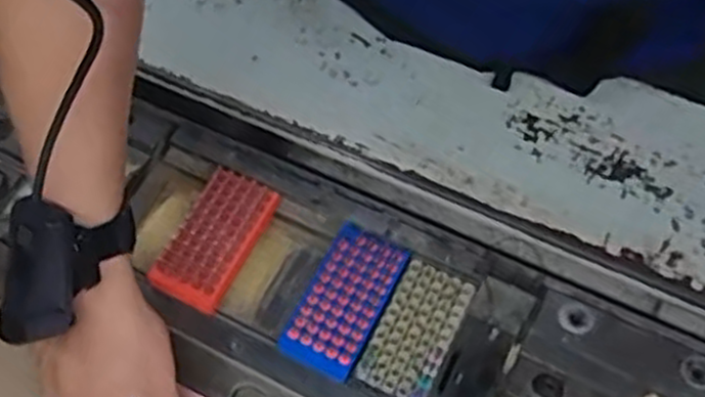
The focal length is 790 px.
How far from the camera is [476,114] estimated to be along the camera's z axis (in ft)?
2.07

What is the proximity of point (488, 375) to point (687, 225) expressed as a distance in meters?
0.17

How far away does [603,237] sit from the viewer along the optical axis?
57.9 centimetres

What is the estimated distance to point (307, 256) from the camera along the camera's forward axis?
0.64 m

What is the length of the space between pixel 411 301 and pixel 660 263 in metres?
0.17

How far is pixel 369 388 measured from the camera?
0.56m

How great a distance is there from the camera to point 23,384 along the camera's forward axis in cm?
56.0

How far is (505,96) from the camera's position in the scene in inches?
25.12

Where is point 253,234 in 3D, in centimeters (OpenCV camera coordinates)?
(-7.9, 2.9, 59.8)

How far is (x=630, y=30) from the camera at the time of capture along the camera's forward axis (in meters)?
0.50

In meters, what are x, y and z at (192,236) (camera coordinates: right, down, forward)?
(-0.122, 0.030, 0.582)

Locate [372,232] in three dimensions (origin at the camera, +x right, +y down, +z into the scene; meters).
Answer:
(0.012, 0.027, 0.613)

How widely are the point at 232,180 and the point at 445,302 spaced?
184mm

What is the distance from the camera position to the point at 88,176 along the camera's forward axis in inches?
15.87

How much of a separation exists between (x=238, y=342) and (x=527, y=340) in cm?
20.8

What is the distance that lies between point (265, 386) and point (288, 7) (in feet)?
1.03

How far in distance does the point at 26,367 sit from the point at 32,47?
11.35 inches

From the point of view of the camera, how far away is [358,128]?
607 millimetres
